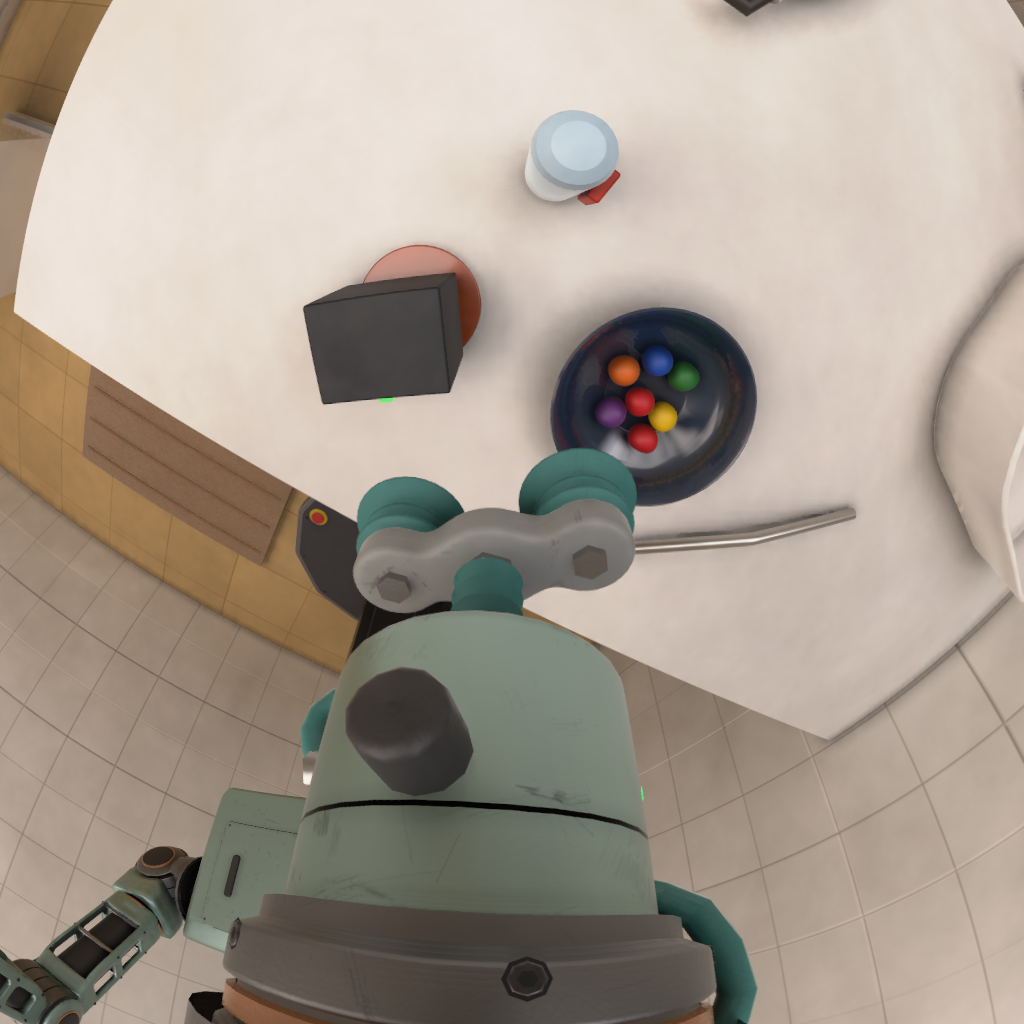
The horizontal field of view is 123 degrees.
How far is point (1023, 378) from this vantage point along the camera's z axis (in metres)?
0.254

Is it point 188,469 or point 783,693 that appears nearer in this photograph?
point 783,693

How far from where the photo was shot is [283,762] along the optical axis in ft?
4.796

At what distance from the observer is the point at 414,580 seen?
0.376ft

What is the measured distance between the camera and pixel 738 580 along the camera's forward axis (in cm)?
52.0

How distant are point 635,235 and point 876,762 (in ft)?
3.408

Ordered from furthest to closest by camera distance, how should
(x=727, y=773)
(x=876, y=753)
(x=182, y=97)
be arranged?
(x=727, y=773) → (x=876, y=753) → (x=182, y=97)

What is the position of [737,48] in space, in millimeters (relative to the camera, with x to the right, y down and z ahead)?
(176, -362, 217)

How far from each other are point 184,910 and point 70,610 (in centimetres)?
147.5

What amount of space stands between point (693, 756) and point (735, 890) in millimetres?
403

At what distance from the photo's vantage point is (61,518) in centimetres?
141.6

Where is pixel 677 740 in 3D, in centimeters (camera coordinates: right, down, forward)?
(46.8, 64.6, 119.2)

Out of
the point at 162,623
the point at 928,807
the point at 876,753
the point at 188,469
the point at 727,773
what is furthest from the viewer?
the point at 162,623

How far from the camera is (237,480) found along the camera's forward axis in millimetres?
1326

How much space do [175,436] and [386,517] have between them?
60.33 inches

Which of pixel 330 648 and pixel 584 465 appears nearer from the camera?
pixel 584 465

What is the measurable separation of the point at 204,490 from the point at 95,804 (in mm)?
1133

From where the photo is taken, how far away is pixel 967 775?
0.491 meters

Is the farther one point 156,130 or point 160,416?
point 160,416

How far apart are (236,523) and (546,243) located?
146.9cm

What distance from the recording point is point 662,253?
0.326 meters

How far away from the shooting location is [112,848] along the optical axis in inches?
32.82

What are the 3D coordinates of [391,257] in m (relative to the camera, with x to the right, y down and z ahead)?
(-0.093, -0.197, 0.326)
